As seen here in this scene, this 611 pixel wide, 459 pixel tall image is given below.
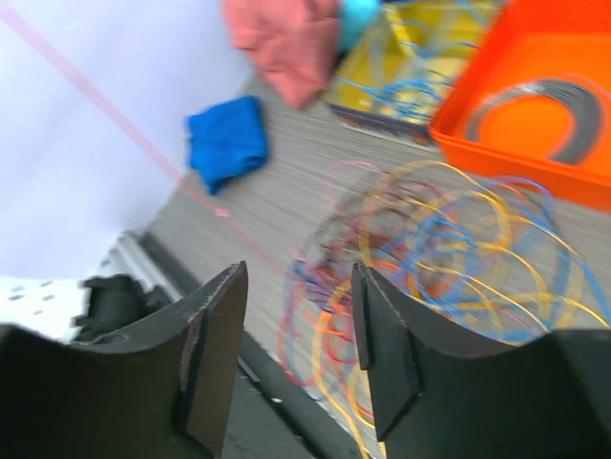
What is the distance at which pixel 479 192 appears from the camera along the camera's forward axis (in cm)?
38.4

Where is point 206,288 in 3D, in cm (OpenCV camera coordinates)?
(-3.0, 1.8, 11.3)

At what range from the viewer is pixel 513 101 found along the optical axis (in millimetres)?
400

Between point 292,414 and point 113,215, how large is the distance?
55.2 cm

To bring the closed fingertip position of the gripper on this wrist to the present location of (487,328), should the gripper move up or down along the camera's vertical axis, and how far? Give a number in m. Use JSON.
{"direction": "down", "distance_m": 0.070}

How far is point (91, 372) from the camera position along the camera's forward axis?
0.158 ft

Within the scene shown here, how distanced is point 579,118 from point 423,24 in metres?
0.25

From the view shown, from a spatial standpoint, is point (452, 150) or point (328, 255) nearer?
point (452, 150)

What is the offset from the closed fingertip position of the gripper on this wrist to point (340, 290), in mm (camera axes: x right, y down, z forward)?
(41, 52, 279)

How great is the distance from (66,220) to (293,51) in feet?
1.70

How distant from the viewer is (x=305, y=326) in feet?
1.44

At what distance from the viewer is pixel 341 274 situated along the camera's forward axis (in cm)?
43.7

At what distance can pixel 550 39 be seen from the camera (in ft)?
1.33

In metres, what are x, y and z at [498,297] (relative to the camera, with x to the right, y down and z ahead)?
(0.173, 0.062, 0.335)

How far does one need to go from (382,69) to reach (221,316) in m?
0.52

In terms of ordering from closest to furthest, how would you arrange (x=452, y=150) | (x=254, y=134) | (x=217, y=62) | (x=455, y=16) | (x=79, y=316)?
(x=452, y=150)
(x=79, y=316)
(x=455, y=16)
(x=254, y=134)
(x=217, y=62)

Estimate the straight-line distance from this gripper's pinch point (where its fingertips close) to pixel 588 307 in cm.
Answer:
27.5

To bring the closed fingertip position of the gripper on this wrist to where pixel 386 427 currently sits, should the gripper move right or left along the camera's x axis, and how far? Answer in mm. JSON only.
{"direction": "right", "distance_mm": 23}

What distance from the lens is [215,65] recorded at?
76.4 cm

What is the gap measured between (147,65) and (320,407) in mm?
647

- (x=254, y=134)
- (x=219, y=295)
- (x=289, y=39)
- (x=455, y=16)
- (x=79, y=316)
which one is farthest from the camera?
(x=254, y=134)

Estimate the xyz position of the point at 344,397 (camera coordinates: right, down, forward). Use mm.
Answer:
(38, 171, 379)

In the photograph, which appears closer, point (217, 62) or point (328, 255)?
point (328, 255)

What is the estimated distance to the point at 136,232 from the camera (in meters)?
0.79

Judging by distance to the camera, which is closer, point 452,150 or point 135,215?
point 452,150

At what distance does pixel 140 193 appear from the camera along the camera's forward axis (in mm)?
767

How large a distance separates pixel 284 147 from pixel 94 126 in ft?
1.17
